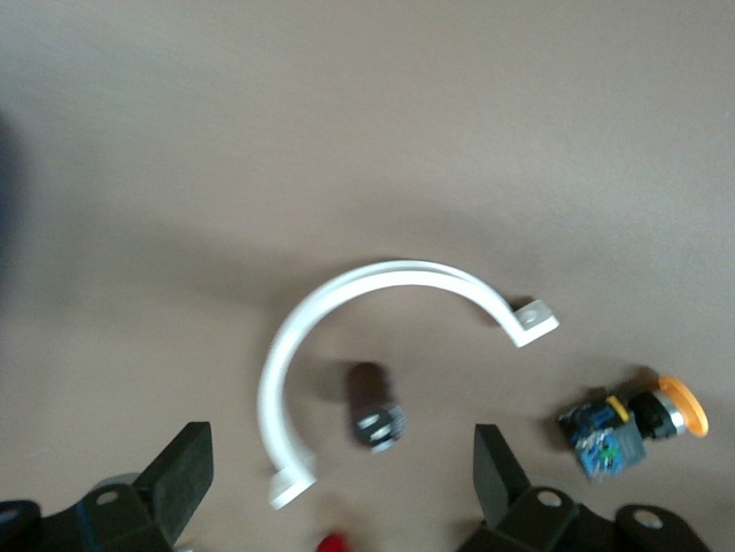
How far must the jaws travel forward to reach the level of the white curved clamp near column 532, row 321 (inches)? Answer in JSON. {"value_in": 3.5}
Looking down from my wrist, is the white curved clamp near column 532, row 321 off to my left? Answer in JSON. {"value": false}
